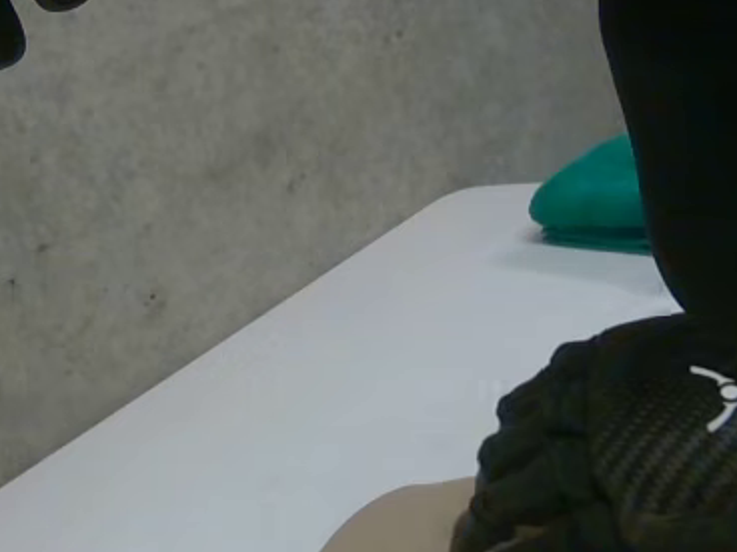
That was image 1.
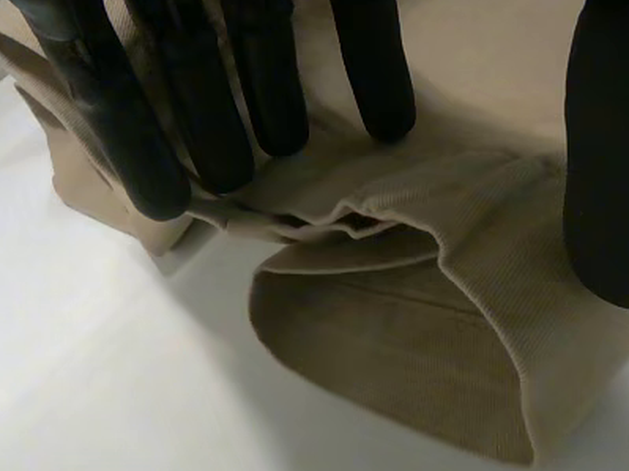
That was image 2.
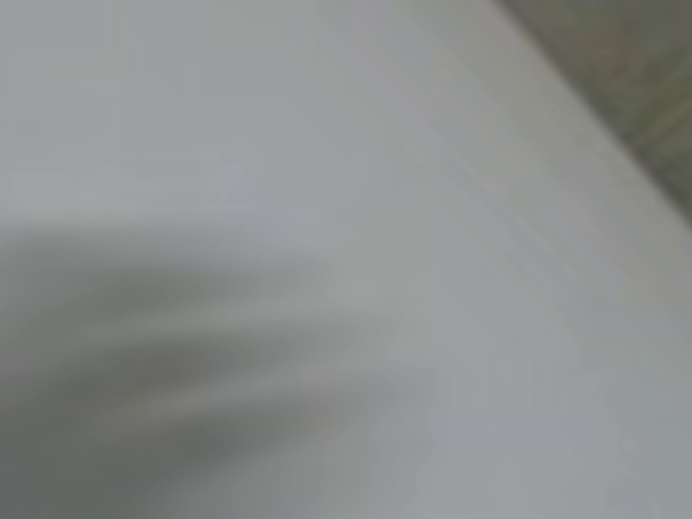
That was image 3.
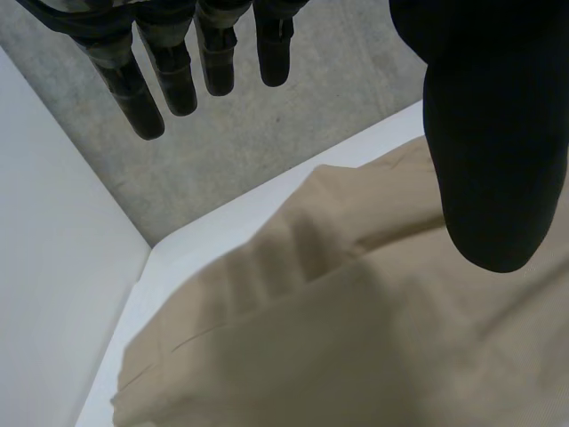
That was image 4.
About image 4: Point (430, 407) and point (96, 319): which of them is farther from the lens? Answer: point (96, 319)
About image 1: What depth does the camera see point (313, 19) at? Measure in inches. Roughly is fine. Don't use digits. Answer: thirty-four inches
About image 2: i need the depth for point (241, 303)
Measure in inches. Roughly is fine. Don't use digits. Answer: eight inches
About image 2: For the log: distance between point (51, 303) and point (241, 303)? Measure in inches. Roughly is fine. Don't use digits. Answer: four inches
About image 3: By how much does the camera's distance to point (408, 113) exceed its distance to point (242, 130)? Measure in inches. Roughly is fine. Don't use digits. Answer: four inches
